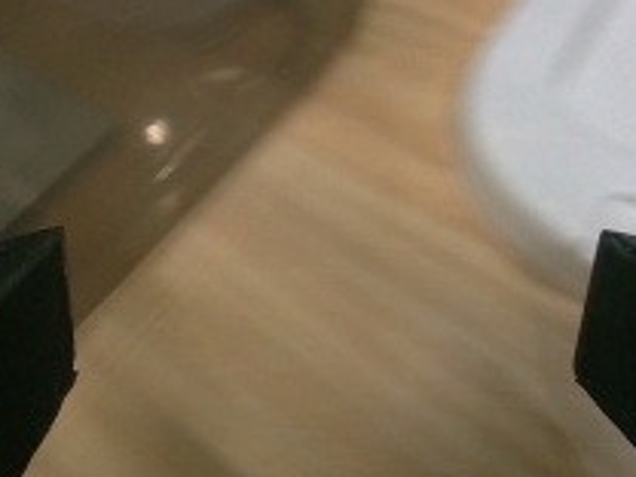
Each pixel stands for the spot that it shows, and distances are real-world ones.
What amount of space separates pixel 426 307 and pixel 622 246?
43 mm

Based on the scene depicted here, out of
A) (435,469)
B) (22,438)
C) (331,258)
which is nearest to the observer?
(22,438)

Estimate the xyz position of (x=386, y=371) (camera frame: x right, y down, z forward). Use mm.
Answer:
(12, 23, 119)

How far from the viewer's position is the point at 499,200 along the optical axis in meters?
0.131

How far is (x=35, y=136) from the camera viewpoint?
0.153m

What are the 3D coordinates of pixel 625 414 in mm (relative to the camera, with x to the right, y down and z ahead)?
(38, 22, 87)

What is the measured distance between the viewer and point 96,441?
0.114 metres

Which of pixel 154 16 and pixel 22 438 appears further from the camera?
pixel 154 16

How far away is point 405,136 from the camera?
0.487ft

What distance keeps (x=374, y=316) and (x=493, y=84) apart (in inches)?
2.16

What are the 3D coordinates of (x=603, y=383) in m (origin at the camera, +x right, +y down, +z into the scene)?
(0.037, 0.019, 0.091)

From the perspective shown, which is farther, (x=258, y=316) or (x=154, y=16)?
(x=154, y=16)

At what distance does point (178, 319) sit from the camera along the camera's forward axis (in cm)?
12.7

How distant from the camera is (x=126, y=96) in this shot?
16.0cm

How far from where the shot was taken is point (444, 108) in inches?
5.99

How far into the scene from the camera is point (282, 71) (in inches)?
6.40

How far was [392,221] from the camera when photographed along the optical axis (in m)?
0.136

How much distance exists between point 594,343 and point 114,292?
87 millimetres

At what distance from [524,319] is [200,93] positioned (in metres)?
0.091

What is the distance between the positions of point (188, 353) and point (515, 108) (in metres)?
0.080

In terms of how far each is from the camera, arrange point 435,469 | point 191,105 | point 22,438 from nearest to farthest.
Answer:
1. point 22,438
2. point 435,469
3. point 191,105

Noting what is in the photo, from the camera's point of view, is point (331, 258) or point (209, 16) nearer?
point (331, 258)

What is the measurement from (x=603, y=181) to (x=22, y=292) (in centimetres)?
10.1
